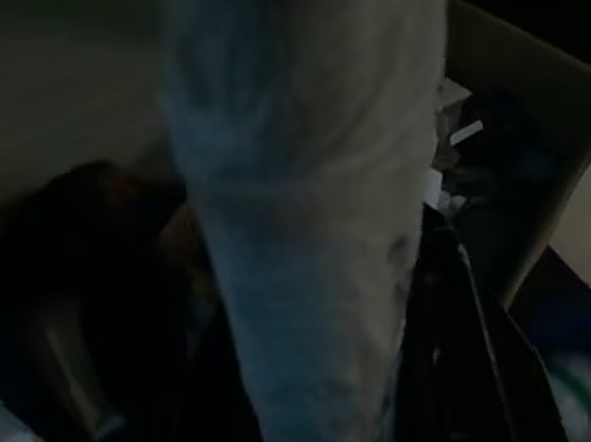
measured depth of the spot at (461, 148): 31 inches
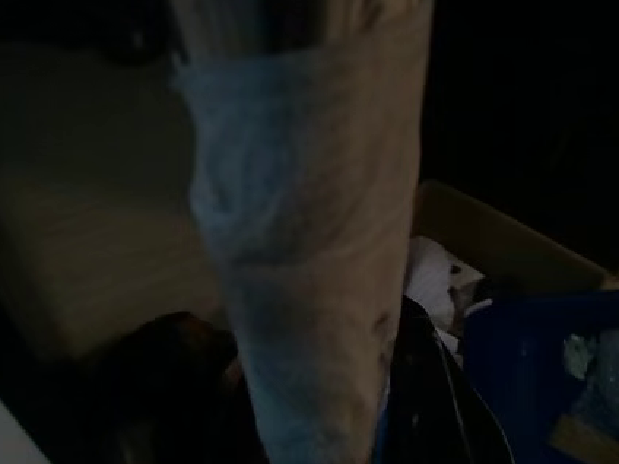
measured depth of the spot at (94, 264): 34 inches
